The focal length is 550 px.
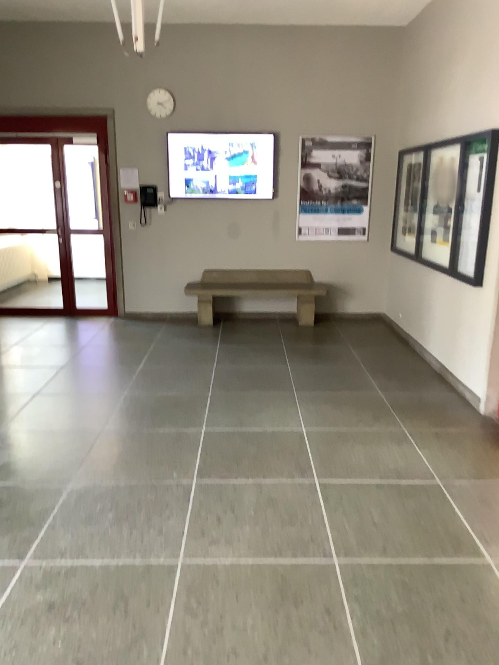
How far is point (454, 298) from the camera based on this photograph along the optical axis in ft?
15.3

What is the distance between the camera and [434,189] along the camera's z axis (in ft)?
16.3

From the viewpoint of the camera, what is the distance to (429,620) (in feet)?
6.89

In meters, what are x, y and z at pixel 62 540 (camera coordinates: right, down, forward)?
(-0.87, 1.00, 2.57)

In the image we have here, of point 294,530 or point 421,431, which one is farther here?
point 421,431

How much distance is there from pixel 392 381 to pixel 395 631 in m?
2.74

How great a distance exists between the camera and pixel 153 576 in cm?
233

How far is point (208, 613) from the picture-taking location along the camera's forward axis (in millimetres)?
2133

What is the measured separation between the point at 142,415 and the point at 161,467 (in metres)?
0.77

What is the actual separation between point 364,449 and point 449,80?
3204 millimetres

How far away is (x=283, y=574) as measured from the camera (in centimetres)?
235

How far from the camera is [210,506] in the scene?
284cm

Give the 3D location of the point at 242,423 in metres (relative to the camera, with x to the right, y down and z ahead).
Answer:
(-0.05, 0.68, 3.83)

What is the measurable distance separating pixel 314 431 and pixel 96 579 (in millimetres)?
1797

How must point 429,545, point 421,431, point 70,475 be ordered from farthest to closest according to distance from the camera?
point 421,431, point 70,475, point 429,545

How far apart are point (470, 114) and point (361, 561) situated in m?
3.48

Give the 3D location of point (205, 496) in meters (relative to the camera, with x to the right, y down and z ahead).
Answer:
(-0.23, 0.91, 2.93)

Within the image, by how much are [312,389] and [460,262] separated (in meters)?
1.62

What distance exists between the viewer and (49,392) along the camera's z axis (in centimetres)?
436

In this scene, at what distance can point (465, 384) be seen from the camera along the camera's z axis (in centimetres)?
439

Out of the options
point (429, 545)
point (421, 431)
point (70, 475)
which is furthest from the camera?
point (421, 431)

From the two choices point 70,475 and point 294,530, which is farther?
point 70,475
